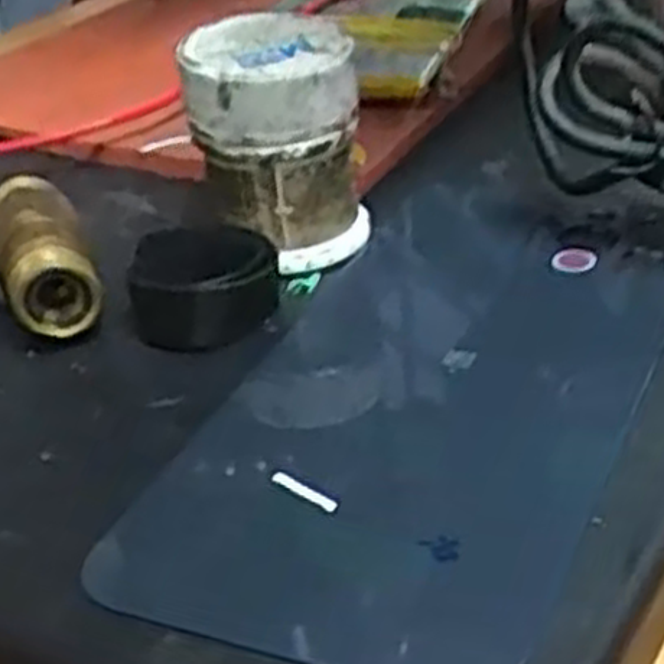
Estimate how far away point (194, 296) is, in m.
0.206
